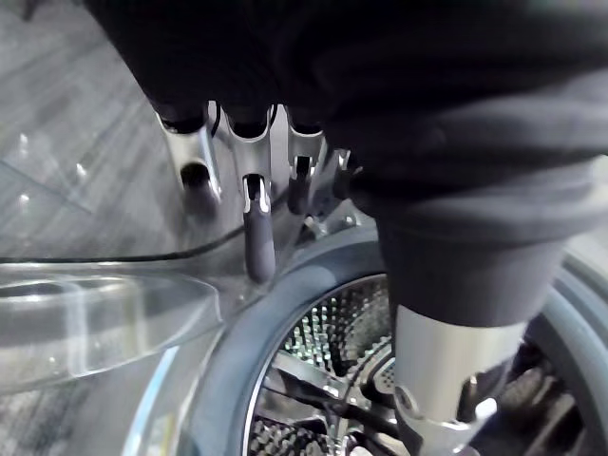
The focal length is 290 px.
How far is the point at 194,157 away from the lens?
0.383ft

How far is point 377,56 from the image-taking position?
3.9cm

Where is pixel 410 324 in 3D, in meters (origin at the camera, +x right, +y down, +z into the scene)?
(0.023, 0.019, 0.064)

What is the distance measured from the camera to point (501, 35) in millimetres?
35

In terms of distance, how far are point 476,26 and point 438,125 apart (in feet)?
0.039

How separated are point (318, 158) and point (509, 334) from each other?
0.097m

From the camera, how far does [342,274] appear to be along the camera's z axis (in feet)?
1.162

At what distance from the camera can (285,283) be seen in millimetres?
347

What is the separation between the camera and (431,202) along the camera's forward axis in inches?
1.77

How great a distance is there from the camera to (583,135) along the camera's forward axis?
0.038m

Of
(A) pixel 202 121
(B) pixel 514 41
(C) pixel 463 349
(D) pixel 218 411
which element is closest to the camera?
(B) pixel 514 41

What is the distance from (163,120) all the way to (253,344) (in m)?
0.279

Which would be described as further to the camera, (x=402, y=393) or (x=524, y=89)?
(x=402, y=393)

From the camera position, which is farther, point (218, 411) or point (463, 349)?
point (218, 411)

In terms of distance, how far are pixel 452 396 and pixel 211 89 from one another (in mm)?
88

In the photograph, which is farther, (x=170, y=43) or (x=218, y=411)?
(x=218, y=411)

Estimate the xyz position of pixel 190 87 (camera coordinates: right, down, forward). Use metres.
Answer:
(-0.027, -0.033, 0.064)

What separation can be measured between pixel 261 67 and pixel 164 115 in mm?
58

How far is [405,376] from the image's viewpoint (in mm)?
71

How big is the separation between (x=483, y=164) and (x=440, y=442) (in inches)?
2.77

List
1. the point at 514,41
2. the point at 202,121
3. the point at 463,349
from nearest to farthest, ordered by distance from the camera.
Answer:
the point at 514,41
the point at 463,349
the point at 202,121

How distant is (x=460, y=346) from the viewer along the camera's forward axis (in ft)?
0.192

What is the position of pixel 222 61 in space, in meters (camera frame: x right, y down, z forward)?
(-0.017, -0.035, 0.056)
